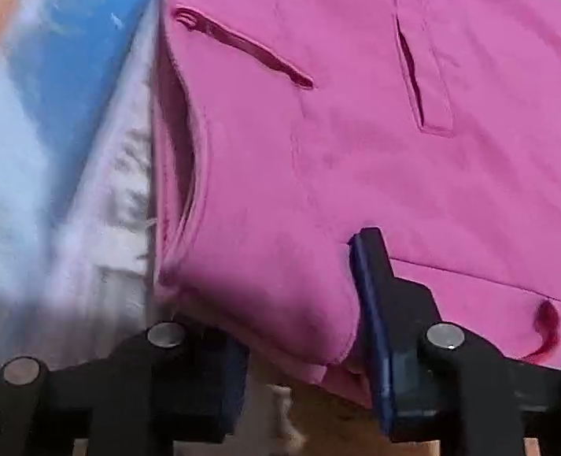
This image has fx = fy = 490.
> The point at (511,384) — depth?
6.9 cm
> Tell me the distance from the viewpoint to the point at (159,344).
8.3 cm
> Please tell me the depth of the point at (334,279) as seen from the camera.
10.1 cm
> Where along the depth axis is the point at (410,416), counting from the camera?
7.1 cm
> Let me check the distance from the point at (52,217) to the point at (410,416).
10.2 cm
> The point at (334,279) is how far from the point at (159,344)?
3.8 cm
